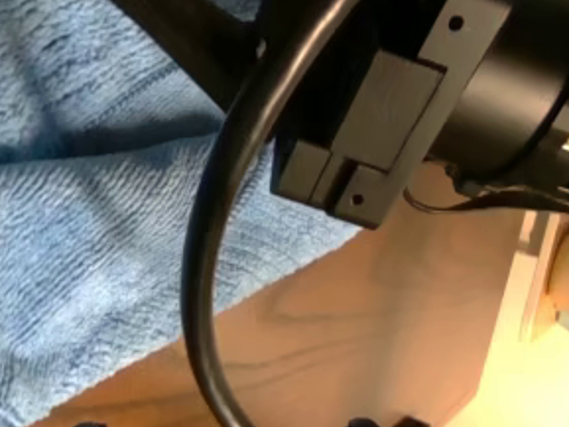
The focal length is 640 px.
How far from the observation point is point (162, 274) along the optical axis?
23.2cm

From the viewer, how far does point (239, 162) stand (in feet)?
0.398

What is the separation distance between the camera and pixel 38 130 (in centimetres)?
18.0

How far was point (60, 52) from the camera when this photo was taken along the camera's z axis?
0.177 meters

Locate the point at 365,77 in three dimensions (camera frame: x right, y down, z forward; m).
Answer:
(0.016, -0.028, 0.135)

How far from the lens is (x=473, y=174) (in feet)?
0.595

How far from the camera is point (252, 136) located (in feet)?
0.392

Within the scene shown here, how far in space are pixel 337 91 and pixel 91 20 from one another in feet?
0.277

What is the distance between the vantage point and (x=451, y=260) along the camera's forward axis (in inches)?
26.40

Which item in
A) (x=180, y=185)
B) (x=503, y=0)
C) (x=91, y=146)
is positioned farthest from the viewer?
(x=180, y=185)

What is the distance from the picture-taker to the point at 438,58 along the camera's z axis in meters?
0.133

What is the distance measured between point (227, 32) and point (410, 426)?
57.6 cm

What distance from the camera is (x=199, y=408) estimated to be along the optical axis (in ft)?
0.992

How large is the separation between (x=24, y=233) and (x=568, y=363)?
3934mm

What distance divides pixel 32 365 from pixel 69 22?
10.7cm

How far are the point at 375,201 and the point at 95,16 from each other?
0.327 feet

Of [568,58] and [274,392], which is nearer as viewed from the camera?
[568,58]

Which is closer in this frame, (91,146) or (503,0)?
(503,0)

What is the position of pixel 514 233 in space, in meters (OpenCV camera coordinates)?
(0.330, 0.029, 0.966)

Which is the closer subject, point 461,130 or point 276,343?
point 461,130

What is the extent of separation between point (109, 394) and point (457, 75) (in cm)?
17.6

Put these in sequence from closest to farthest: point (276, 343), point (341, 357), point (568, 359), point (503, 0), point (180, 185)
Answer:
point (503, 0) → point (180, 185) → point (276, 343) → point (341, 357) → point (568, 359)

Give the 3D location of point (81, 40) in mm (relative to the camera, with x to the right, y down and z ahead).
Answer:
(-59, -51, 183)
